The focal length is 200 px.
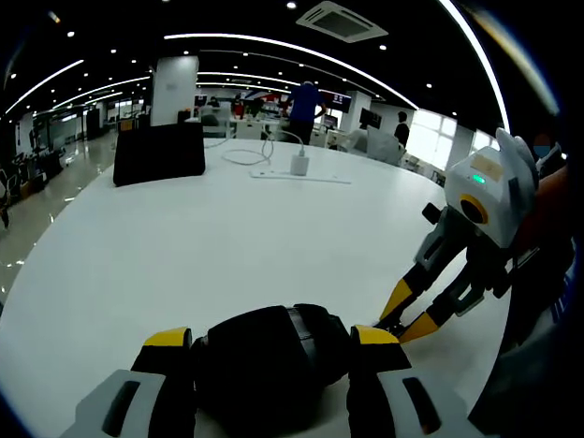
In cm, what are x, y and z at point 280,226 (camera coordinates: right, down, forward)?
(-1.7, 1.2, 29.5)

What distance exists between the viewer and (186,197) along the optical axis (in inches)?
12.63

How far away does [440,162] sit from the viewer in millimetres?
4121

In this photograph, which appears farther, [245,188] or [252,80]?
[252,80]

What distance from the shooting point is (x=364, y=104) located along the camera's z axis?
5.45 metres

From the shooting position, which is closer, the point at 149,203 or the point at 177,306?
the point at 177,306

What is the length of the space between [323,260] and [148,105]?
6368 millimetres

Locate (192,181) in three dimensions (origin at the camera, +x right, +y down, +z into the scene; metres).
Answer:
(-0.213, -0.085, 0.389)

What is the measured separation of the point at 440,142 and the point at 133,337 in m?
6.19

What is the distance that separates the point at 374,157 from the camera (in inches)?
56.58

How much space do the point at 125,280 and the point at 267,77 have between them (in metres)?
6.65

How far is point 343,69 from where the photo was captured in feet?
13.48

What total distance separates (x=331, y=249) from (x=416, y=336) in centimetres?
16.6

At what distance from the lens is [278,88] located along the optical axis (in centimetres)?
535.2

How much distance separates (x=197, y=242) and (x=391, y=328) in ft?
0.79

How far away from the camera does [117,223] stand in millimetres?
220

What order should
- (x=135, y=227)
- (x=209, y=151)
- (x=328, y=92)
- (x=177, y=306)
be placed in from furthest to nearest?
(x=328, y=92) > (x=209, y=151) > (x=135, y=227) > (x=177, y=306)

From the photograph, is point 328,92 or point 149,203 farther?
point 328,92

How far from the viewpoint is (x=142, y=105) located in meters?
3.80

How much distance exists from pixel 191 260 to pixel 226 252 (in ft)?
0.14

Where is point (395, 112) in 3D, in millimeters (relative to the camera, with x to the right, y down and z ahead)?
(3396, -3492, 5214)

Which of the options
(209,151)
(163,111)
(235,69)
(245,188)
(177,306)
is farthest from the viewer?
(235,69)

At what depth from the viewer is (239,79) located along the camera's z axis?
16.265 feet
